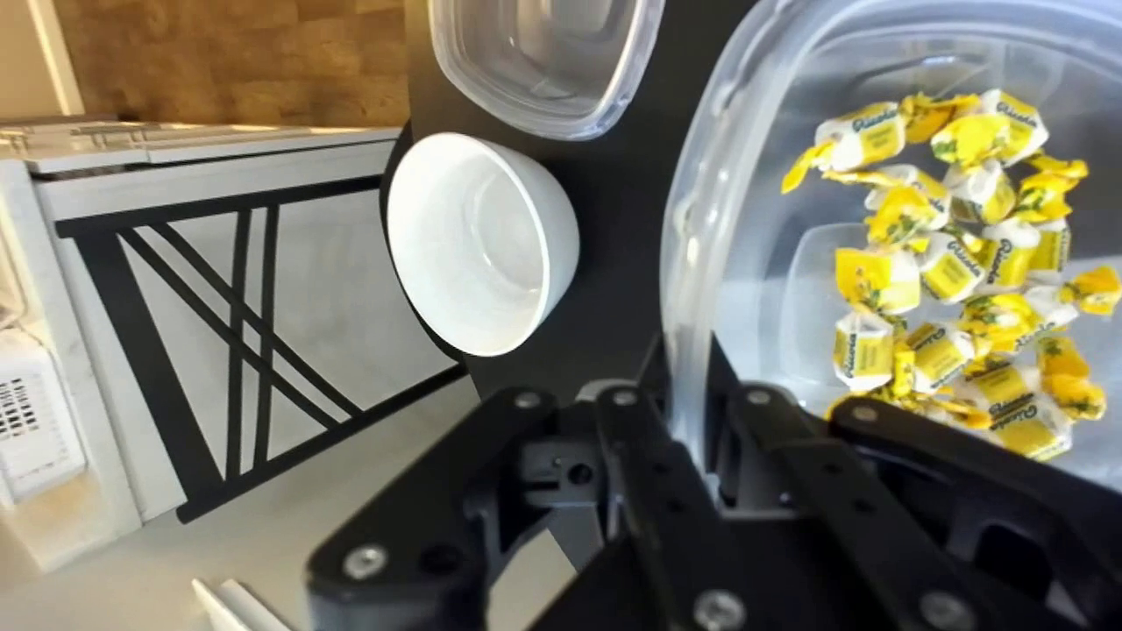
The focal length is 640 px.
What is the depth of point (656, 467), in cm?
9.8
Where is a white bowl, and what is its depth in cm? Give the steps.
Location: (481, 245)
Endpoints: (386, 200), (566, 290)
Span in pixels = √((566 - 386)² + (290 - 200)²) = 201 px
True span ≈ 15.3 cm
Distance = focal length · true span / span in pixels = 640 · 15.3 / 201 = 48.7 cm
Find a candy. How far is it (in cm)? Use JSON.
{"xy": [951, 266], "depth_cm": 19.4}
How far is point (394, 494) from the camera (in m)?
0.098
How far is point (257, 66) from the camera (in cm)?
192.0
